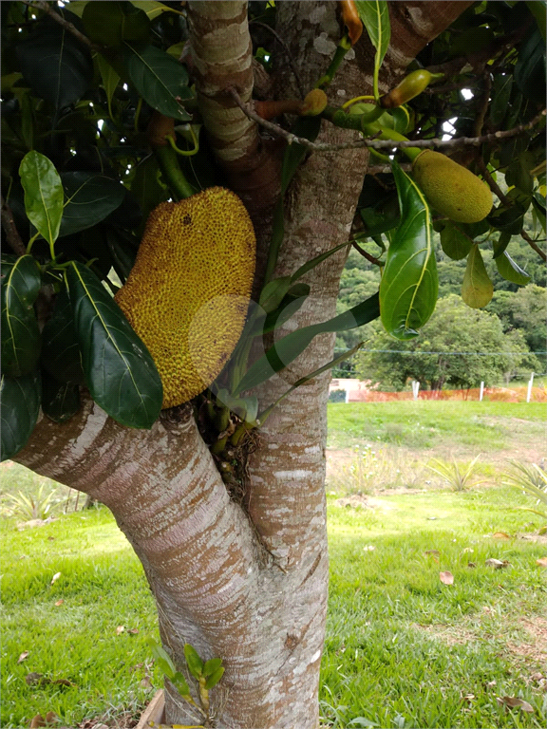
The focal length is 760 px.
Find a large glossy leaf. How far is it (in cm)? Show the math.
Pixel: (408, 265)
Endpoints: (405, 339), (412, 179)
Span in the image = sqrt((412 - 405)^2 + (339 - 179)^2) = 160 px
Actual span: about 21.3 cm
Depth = focal length * actual span / span in the image = 760 * 21.3 / 160 = 101.2 cm
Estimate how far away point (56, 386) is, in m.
1.119
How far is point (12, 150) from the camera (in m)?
1.201
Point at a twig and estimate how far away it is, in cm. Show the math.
Pixel: (384, 142)
Endpoints: (235, 102), (535, 125)
Span in the image = sqrt((535 - 235)^2 + (125 - 102)^2) = 301 px
Actual span: about 42.9 cm
Depth = focal length * actual span / span in the image = 760 * 42.9 / 301 = 108.3 cm
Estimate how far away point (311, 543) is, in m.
1.411
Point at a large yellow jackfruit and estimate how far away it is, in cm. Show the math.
Pixel: (192, 288)
Endpoints: (173, 405), (209, 189)
Span in the image = sqrt((209 - 173)^2 + (405 - 189)^2) = 219 px
Actual span: about 34.0 cm
Depth = focal length * actual span / span in the image = 760 * 34.0 / 219 = 118.0 cm
